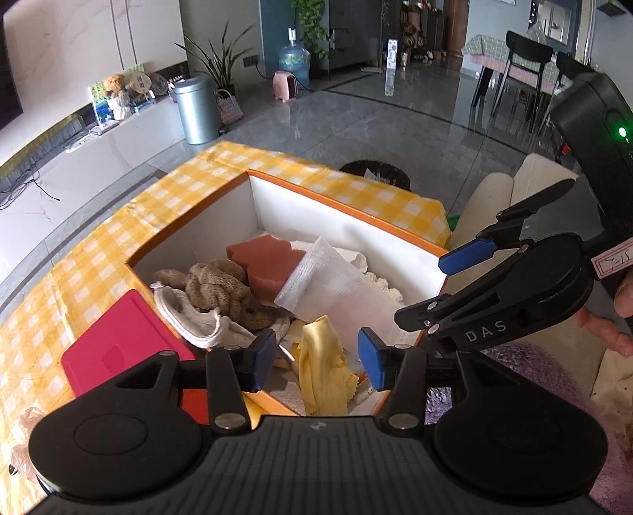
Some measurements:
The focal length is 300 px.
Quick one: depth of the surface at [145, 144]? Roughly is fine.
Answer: 1.5 m
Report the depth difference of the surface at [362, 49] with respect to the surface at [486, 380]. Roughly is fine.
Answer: 2.5 m
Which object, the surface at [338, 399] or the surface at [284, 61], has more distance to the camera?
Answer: the surface at [284, 61]
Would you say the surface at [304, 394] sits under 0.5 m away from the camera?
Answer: yep
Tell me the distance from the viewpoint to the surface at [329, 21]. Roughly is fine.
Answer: 2.0 m
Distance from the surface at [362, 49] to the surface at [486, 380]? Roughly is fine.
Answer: 3.5 m
